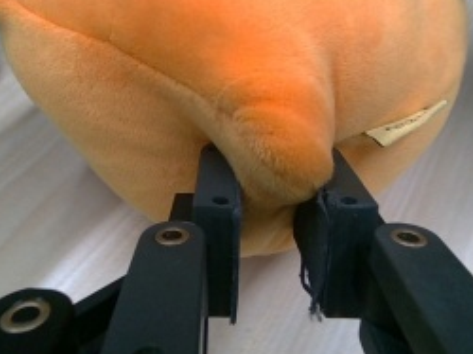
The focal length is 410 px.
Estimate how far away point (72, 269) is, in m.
0.14
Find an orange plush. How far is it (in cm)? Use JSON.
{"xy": [263, 40], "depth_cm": 9.1}
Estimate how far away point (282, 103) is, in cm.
8.0
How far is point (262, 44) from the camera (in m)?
0.09
